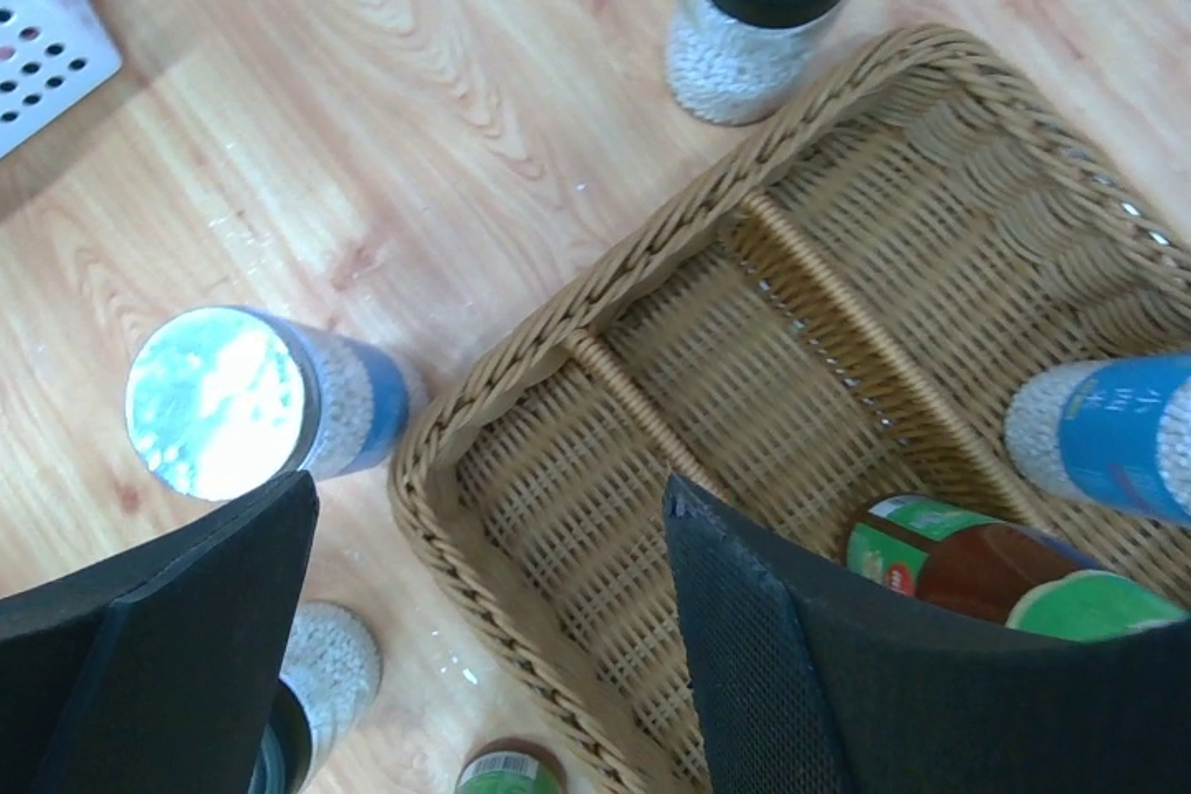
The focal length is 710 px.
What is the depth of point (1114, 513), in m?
0.307
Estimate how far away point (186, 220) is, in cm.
36.9
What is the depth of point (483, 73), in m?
0.352
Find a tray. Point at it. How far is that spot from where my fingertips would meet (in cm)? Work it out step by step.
Where the fingertips would meet: at (481, 486), depth ≈ 14.9 cm
Tray: at (912, 252), depth ≈ 31.8 cm
Ahead = object depth - fingertip depth = 31.8 - 14.9 = 16.9 cm
Right of the fingertips ≈ 18.7 cm
Down from the fingertips ≈ -8.3 cm
Straight-line distance = √(ahead² + right² + down²) = √(16.9² + 18.7² + (-8.3)²) = 26.5 cm
